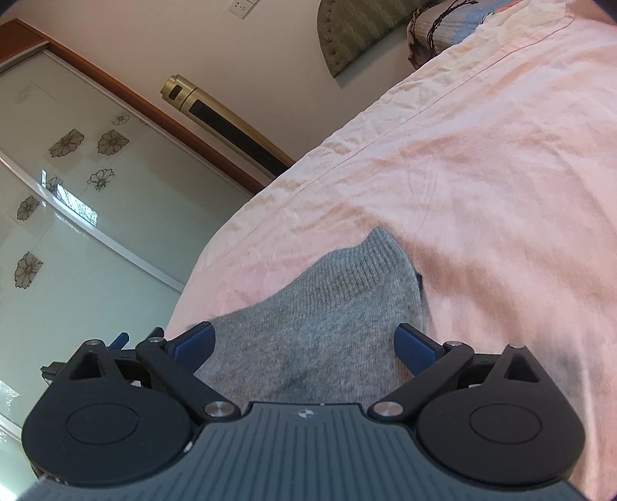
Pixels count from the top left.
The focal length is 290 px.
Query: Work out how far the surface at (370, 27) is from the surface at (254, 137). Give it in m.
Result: 0.633 metres.
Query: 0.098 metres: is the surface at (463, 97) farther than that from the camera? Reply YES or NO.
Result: YES.
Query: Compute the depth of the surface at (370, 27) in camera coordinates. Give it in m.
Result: 0.780 metres.
